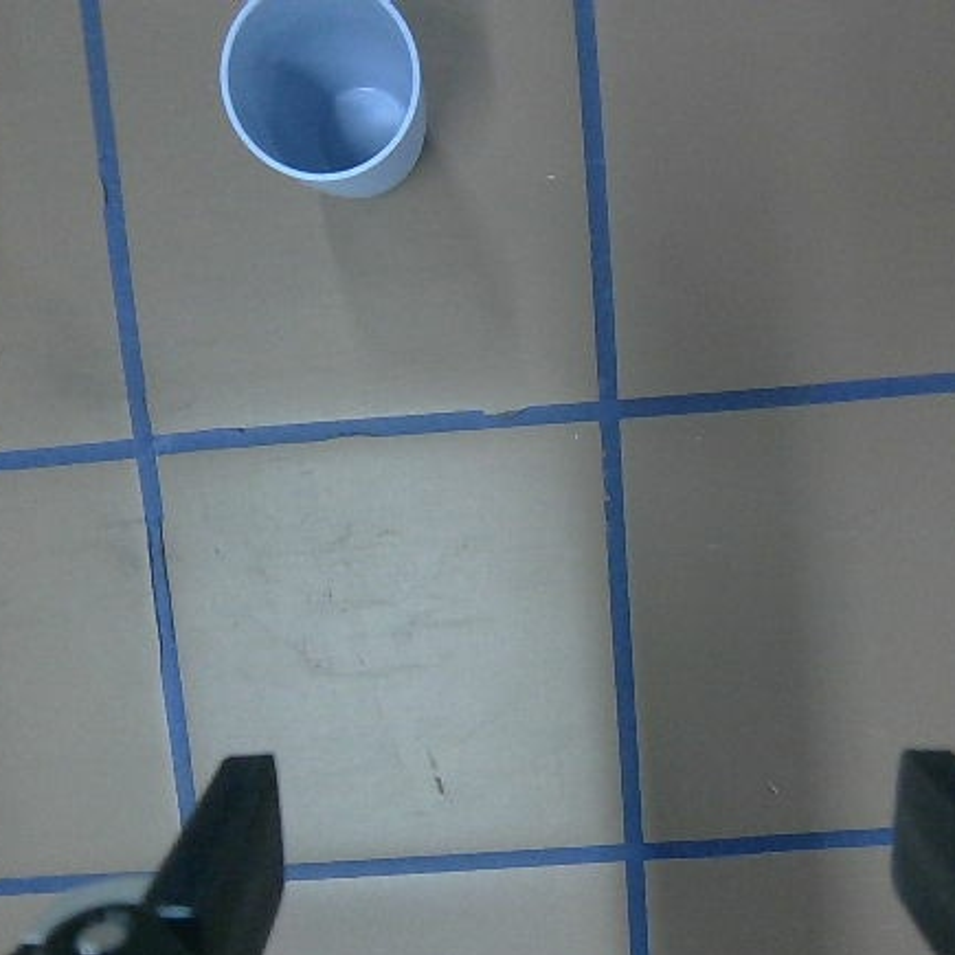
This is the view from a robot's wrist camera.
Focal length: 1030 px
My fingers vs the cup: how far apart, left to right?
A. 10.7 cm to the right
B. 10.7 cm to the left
B. 10.7 cm to the left
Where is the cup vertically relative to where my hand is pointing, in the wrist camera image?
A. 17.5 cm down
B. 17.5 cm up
B. 17.5 cm up
